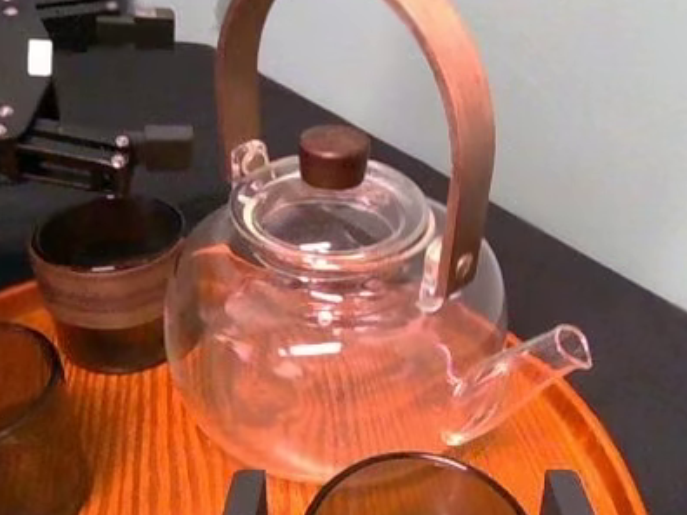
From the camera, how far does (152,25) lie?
1.083 ft

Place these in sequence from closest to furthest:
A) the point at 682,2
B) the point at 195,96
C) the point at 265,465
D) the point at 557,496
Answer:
the point at 557,496 → the point at 265,465 → the point at 682,2 → the point at 195,96

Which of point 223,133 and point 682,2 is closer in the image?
point 223,133

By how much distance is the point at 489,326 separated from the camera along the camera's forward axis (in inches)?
10.27

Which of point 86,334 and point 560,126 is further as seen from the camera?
point 560,126

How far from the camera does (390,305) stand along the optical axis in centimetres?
24.6

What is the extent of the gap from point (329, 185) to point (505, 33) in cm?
24.9

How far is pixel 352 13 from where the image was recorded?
57.2 centimetres

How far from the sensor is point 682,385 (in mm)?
333

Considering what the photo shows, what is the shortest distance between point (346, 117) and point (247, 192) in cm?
35.6

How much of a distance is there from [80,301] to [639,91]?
1.026 ft

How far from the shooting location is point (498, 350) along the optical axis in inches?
10.47

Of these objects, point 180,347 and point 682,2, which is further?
point 682,2

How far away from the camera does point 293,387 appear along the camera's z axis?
0.25 meters

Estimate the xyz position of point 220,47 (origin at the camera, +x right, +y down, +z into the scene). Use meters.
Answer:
(-0.049, -0.083, 0.278)

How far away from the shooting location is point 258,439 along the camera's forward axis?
0.26 metres

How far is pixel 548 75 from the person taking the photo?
1.408 feet

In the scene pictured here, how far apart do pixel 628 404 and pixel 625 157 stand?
15.6cm

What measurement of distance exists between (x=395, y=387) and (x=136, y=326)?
12.9 centimetres

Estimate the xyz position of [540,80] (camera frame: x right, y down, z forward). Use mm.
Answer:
(126, -113, 435)

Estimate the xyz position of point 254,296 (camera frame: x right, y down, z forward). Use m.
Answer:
(-0.033, 0.015, 0.255)

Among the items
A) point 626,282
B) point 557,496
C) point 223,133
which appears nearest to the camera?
point 557,496

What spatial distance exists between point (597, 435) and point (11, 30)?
0.987 feet
